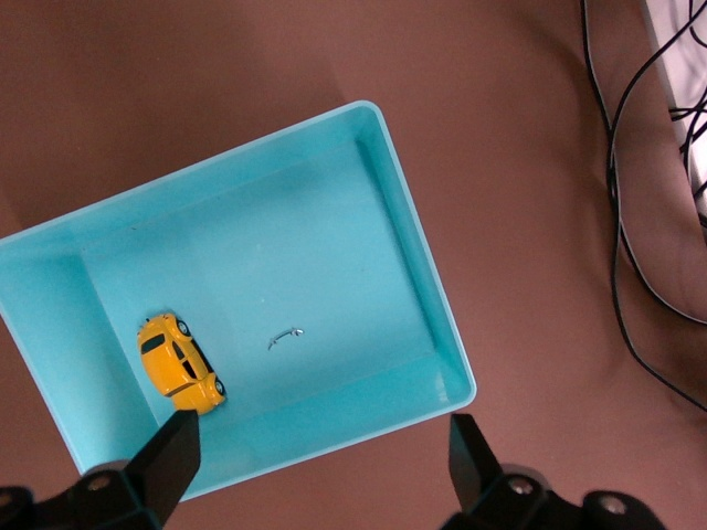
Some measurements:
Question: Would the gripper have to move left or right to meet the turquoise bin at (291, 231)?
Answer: Left.

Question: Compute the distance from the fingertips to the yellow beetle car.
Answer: 278 mm.

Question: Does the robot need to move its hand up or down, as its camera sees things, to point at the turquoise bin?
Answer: Up.

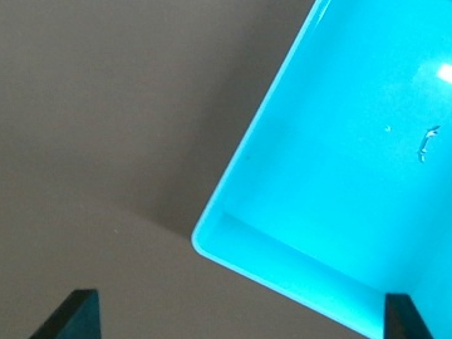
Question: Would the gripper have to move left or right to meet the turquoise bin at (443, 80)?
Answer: Right.

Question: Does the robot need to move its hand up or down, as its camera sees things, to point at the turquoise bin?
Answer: Up.

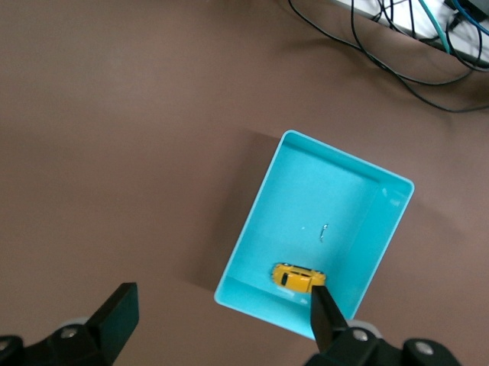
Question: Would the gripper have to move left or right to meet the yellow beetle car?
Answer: Right.

